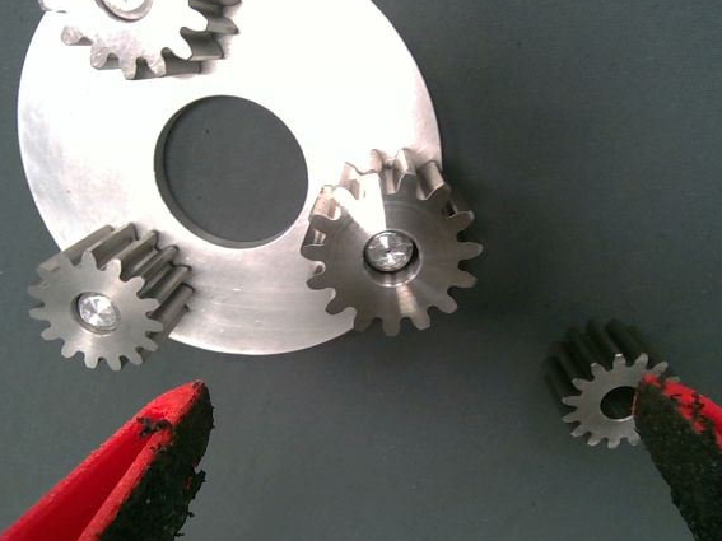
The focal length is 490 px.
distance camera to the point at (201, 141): 16 centimeters
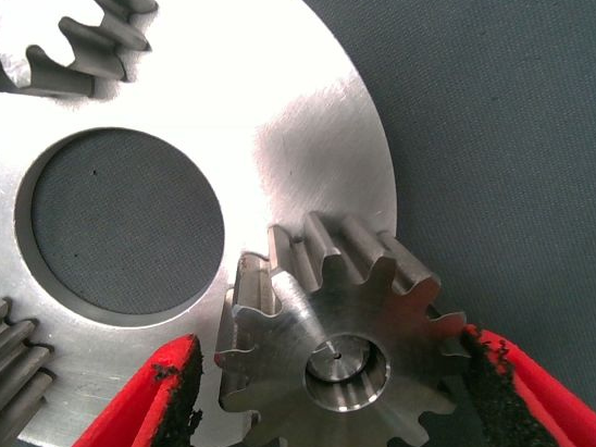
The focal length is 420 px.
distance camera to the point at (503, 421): 7 centimeters
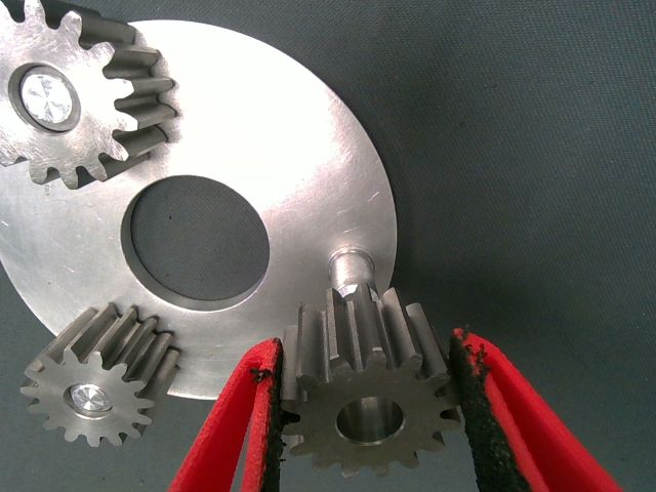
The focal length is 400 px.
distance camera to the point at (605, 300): 16 centimeters
